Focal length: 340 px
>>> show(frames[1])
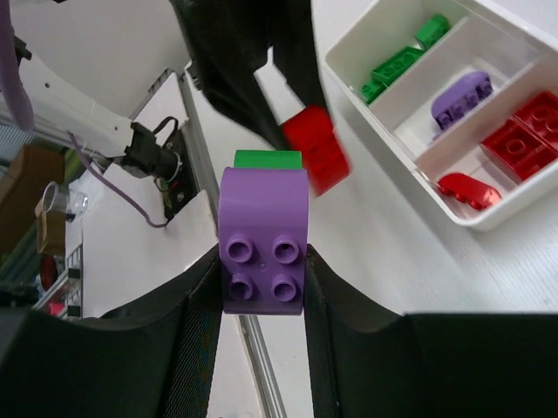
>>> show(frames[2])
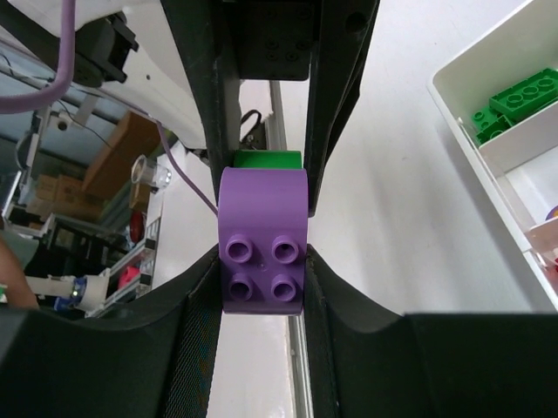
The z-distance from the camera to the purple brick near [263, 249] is 12.3 centimeters.
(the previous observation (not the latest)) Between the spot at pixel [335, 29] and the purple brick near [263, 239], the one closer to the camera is the purple brick near [263, 239].
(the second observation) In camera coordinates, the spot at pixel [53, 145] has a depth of 416.2 centimeters.
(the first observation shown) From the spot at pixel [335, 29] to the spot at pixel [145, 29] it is 49.5 centimeters.
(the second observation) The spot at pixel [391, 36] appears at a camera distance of 53.7 centimeters.
